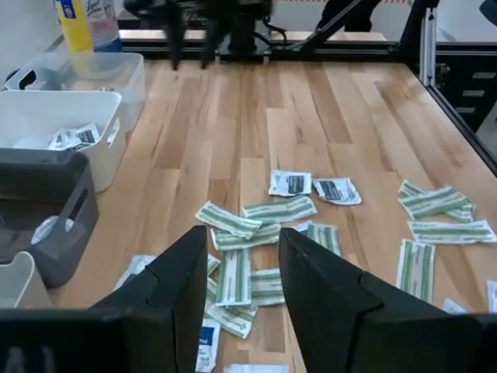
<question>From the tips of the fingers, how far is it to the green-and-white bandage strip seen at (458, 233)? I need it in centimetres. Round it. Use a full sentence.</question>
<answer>The distance from the fingertips to the green-and-white bandage strip seen at (458, 233) is 40 cm.</answer>
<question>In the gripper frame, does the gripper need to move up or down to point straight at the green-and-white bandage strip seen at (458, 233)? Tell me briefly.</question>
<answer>Shift down.</answer>
